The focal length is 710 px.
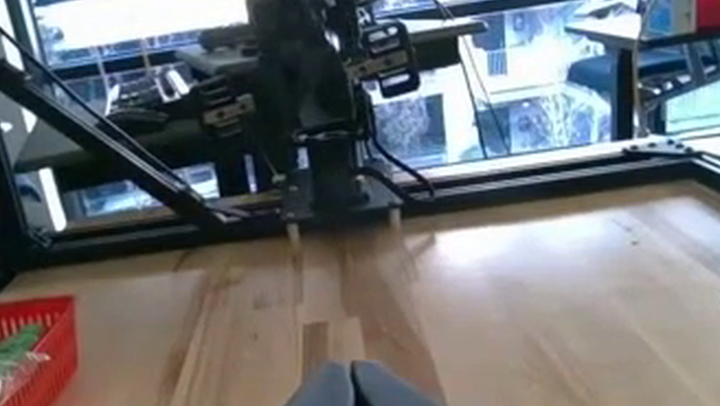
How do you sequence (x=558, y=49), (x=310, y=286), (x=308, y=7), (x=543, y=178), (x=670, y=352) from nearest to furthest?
1. (x=670, y=352)
2. (x=308, y=7)
3. (x=310, y=286)
4. (x=543, y=178)
5. (x=558, y=49)

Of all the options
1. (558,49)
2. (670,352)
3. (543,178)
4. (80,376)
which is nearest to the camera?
(670,352)

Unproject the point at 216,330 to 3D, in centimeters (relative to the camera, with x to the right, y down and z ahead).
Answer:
(-11.5, 10.2, 55.3)

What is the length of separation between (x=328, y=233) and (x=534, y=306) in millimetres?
268

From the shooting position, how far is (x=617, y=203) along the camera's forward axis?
733mm

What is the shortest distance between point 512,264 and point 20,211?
0.510 metres

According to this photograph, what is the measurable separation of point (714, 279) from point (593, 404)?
198mm

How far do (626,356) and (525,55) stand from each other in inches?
134.79

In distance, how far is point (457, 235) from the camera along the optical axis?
0.696 meters

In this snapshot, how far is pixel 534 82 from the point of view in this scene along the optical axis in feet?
12.263

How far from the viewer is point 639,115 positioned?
2.883 m

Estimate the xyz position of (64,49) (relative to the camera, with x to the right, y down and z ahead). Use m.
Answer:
(-1.565, -0.813, 3.697)

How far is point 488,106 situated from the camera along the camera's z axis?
12.421ft

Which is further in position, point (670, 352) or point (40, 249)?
point (40, 249)

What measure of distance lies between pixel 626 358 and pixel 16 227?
1.995 ft

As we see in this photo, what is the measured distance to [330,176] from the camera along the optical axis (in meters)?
0.762

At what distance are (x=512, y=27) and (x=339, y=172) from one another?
10.333 ft

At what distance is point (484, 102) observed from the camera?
3.773m

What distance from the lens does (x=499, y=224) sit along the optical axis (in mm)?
710

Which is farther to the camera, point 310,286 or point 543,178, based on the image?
point 543,178

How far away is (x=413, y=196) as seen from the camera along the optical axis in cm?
77.6

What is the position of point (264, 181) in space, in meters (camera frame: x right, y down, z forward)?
(-0.158, -0.035, 1.162)

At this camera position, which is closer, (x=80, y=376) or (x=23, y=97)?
(x=80, y=376)
